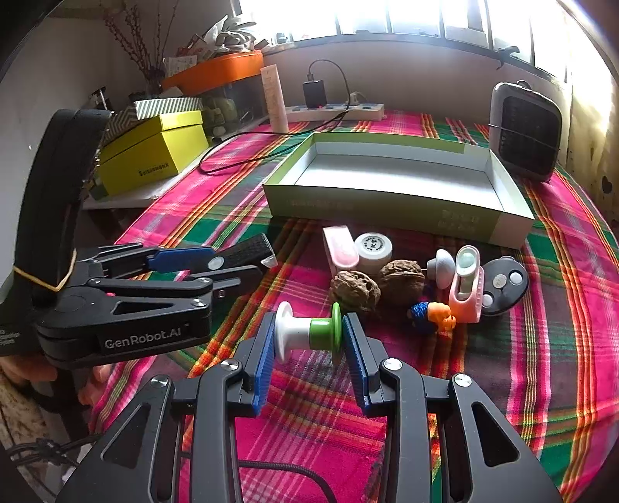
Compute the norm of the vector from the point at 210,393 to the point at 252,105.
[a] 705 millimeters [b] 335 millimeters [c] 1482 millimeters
a

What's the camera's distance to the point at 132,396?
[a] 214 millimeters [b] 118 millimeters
b

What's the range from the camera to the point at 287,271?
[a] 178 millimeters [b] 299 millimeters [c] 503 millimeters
a

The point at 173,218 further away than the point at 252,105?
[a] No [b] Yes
a

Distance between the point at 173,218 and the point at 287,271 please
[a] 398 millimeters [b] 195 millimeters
b

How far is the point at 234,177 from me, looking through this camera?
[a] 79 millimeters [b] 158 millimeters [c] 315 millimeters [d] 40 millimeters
c

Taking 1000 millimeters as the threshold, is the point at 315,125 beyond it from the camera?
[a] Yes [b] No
b

